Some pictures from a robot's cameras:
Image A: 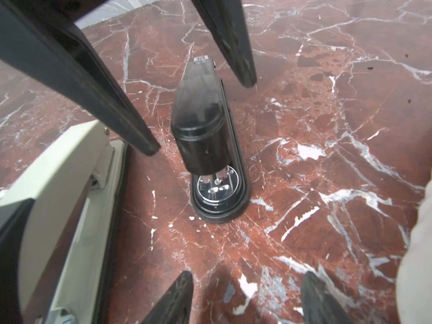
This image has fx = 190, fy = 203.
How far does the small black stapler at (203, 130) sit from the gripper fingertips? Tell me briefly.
Around 2.7 inches to the small black stapler at (203, 130).

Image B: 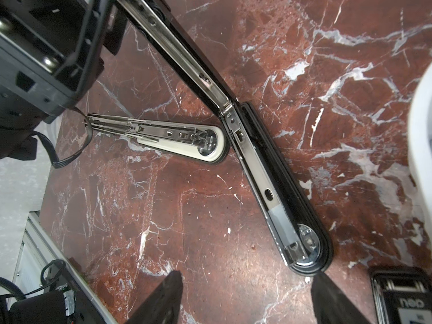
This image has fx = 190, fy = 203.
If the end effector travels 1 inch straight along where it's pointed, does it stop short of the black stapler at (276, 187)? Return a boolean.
True

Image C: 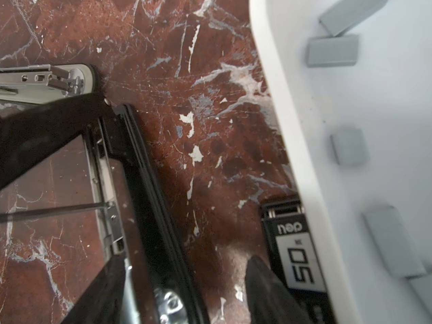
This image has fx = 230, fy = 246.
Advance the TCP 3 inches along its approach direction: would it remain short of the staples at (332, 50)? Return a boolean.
False

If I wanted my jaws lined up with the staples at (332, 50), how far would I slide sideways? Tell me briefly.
3.2 inches to the right, roughly.

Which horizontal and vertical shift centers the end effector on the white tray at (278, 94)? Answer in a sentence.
Shift 1.3 inches to the right and 2.5 inches up.

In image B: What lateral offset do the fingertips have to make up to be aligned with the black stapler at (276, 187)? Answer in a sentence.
It comes to 1.0 inches to the right.

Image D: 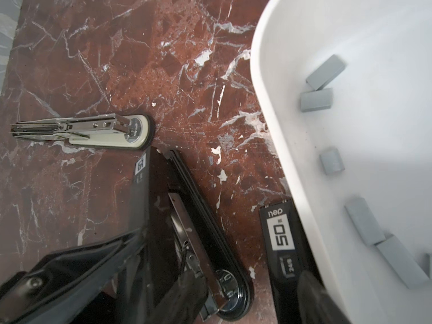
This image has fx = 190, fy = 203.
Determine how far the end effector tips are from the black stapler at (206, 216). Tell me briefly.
About 3.5 inches from the black stapler at (206, 216).

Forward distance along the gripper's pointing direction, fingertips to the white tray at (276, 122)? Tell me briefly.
1.4 inches forward.

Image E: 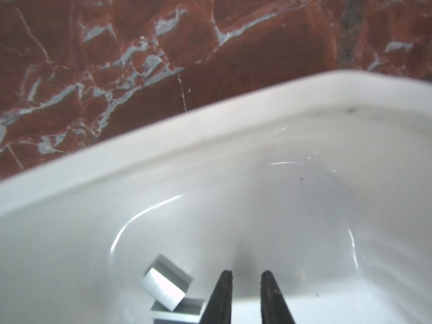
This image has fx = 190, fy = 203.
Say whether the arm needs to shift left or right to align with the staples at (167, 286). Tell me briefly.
Left, as far as I can tell.

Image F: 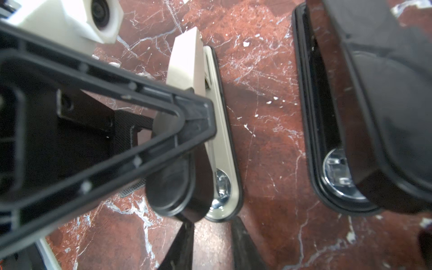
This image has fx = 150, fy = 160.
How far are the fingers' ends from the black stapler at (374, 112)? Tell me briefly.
Around 3.6 inches, I'd say.

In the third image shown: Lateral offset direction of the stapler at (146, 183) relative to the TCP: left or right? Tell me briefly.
Left for the stapler at (146, 183).

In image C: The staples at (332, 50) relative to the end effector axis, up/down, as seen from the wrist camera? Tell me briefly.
2.8 inches up in the tool frame.

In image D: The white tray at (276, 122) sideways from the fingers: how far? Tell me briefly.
Maybe 0.7 inches to the right.

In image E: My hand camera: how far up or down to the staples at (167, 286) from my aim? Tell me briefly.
0.3 inches down relative to the gripper axis.

